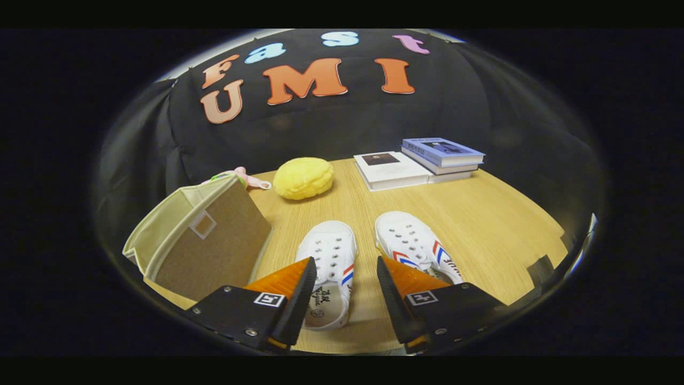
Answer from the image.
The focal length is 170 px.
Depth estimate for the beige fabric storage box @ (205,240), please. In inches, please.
5.6 in.
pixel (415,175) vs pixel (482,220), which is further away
Pixel (415,175).
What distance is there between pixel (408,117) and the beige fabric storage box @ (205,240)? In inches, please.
34.4 in.
